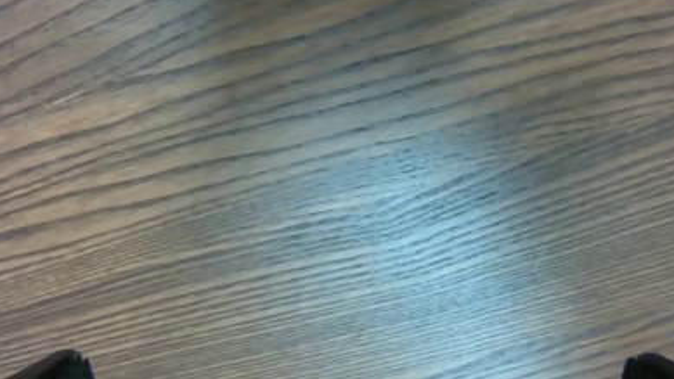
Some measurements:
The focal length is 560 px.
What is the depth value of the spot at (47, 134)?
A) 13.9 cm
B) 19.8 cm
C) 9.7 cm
B)
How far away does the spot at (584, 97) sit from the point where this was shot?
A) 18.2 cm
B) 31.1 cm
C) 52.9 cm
A)
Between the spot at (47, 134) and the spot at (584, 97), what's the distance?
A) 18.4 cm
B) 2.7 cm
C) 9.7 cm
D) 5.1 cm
A)
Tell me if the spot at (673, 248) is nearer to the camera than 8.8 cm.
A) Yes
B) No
B)
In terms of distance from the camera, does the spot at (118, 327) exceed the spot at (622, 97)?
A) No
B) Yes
B)
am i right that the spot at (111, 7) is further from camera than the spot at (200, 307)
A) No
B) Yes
A)
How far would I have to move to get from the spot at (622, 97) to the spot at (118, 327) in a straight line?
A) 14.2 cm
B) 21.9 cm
B)
